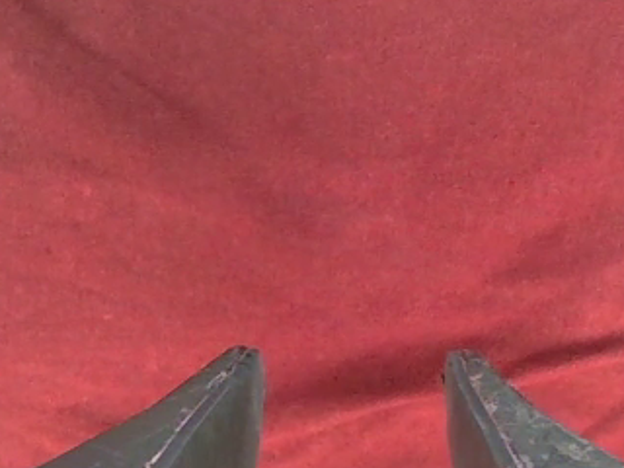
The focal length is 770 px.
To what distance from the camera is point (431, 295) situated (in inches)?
7.68

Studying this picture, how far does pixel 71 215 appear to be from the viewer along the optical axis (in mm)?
181

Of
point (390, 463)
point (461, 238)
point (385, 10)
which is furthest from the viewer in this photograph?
point (390, 463)

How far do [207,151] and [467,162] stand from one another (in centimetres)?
6.0

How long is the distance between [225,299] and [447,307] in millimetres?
57

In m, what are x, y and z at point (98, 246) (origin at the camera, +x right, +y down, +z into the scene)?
(-0.050, 0.003, 0.185)

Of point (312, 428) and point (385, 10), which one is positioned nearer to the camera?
point (385, 10)

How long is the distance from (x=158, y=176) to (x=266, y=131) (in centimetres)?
2.7

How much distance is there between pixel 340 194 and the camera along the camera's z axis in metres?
0.181

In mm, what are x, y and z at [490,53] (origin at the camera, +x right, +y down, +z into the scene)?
(39, -39, 165)

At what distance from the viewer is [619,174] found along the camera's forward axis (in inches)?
7.09

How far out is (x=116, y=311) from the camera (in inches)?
7.52

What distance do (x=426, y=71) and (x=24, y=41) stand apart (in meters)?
0.083

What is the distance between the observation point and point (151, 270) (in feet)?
0.617

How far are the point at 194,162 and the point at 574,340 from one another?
0.110 meters

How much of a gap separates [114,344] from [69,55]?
0.233 ft

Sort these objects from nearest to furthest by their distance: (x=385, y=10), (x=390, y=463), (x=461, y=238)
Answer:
(x=385, y=10) → (x=461, y=238) → (x=390, y=463)

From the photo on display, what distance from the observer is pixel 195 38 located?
16.2 cm

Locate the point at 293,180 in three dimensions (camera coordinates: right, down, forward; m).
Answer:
(-0.004, -0.012, 0.179)

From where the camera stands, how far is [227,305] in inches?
7.60

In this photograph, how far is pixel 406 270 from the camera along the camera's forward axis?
191 millimetres

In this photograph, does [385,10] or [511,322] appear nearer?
[385,10]

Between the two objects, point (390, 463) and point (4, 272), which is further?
point (390, 463)
